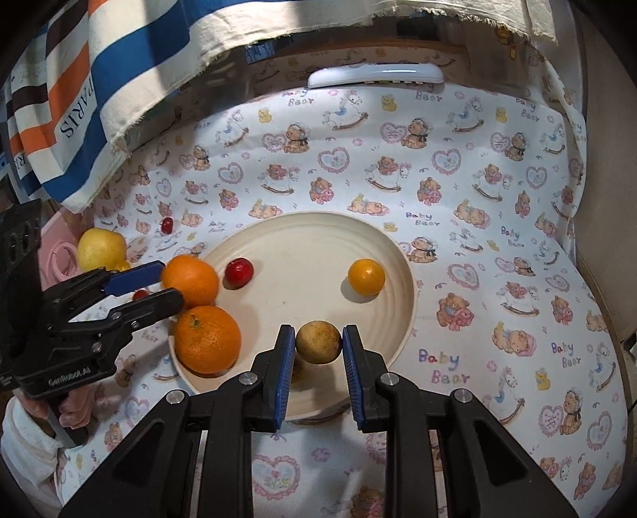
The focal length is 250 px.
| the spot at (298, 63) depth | 271 millimetres |
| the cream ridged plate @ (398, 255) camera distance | 184 millimetres |
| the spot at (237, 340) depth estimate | 153 millimetres |
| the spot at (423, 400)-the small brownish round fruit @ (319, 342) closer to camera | The spot at (423, 400) |
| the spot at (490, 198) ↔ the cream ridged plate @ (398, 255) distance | 169 millimetres |
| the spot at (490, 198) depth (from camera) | 231 millimetres |
